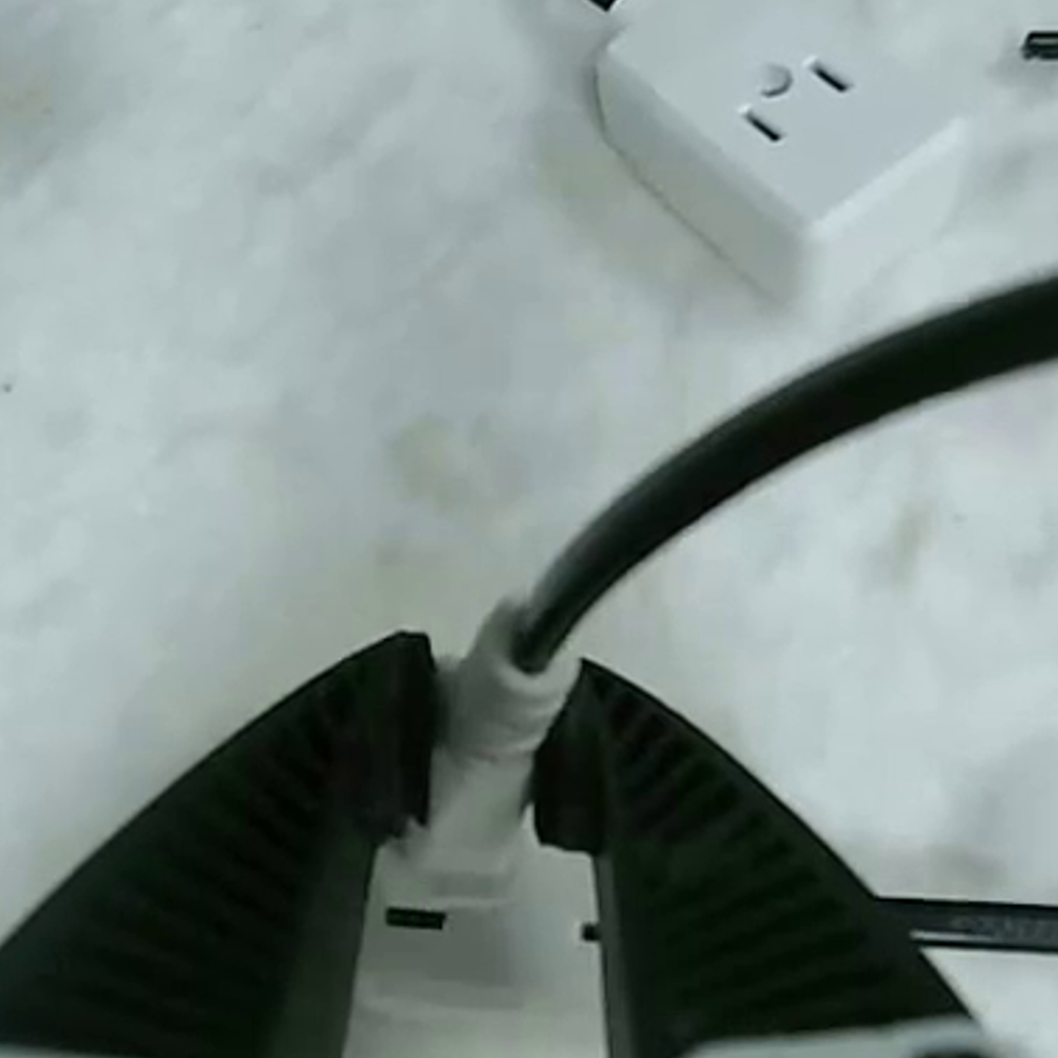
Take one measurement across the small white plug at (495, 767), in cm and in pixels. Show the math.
Real span ≈ 1.0 cm
Edge pixels: (435, 748), (531, 779)
Apparent span = sqrt((531 - 435)^2 + (779 - 748)^2) = 101 px
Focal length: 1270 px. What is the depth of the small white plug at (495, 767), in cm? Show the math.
Distance from the camera = focal length * real span / apparent span = 1270 * 1.0 / 101 = 12.6 cm
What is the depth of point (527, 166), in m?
0.206
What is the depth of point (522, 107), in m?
0.211
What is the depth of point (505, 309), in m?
0.195
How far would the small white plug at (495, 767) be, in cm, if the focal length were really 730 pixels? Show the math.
Distance from the camera = focal length * real span / apparent span = 730 * 1.0 / 101 = 7.2 cm
